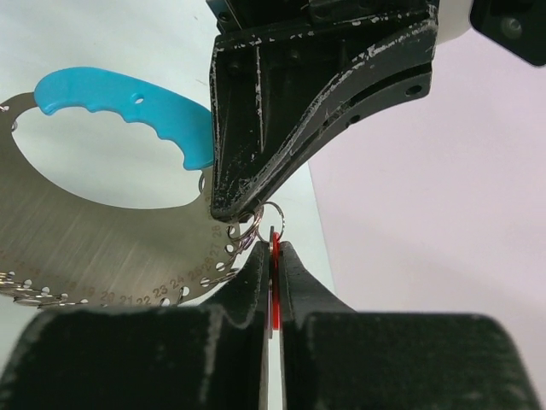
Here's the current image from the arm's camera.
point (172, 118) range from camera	7.0 in
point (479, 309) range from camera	25.7 in
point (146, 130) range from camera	16.9 in
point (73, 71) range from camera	7.1 in
